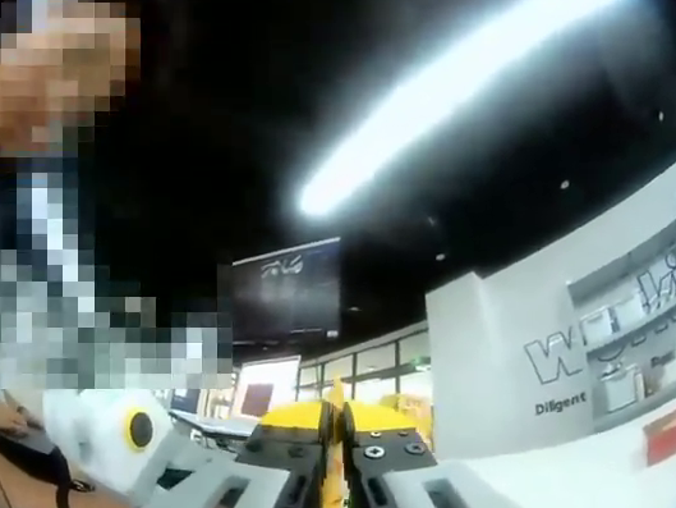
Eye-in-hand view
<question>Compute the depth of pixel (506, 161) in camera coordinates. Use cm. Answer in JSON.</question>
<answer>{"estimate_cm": 201.8}</answer>
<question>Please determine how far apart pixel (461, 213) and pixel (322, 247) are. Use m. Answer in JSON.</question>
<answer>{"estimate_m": 2.052}</answer>
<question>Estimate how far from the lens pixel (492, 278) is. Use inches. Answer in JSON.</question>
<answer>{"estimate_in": 101.5}</answer>
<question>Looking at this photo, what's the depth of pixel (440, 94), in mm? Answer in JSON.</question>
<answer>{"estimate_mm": 1402}</answer>
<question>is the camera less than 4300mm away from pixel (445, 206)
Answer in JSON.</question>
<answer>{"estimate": true}</answer>
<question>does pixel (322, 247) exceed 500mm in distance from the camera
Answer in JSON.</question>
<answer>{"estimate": true}</answer>
